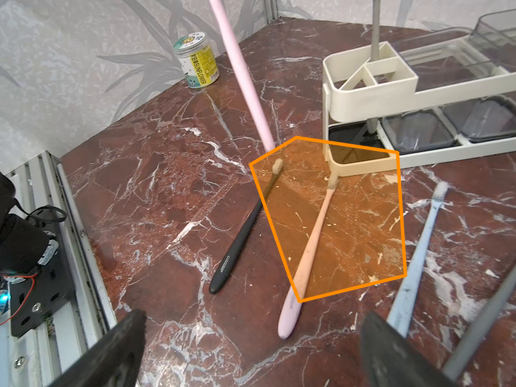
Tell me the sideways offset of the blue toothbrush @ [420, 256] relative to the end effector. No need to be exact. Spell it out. Sixteen centimetres to the right.
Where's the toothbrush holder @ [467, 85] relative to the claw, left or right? Right.
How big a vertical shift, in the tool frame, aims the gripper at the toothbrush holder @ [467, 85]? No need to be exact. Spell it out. Seven centimetres up.
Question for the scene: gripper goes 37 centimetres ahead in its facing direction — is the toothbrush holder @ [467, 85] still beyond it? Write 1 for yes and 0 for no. 0
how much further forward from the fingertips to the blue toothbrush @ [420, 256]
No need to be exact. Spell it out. Eleven centimetres.
